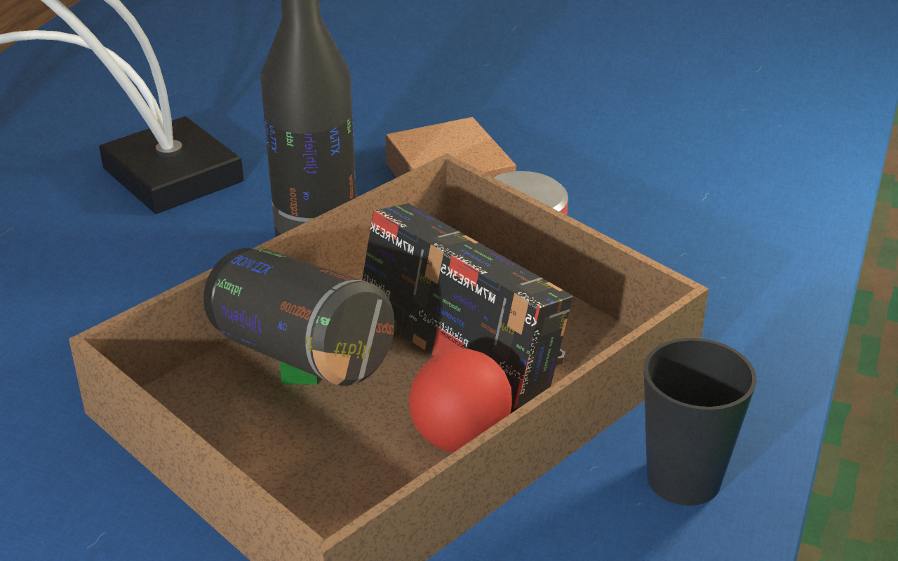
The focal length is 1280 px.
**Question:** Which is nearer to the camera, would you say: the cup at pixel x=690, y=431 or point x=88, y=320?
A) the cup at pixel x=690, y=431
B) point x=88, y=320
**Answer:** A) the cup at pixel x=690, y=431

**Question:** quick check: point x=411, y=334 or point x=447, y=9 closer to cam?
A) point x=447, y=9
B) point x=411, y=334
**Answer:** B) point x=411, y=334

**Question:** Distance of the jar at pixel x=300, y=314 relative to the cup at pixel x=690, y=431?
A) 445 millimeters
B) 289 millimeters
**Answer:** B) 289 millimeters

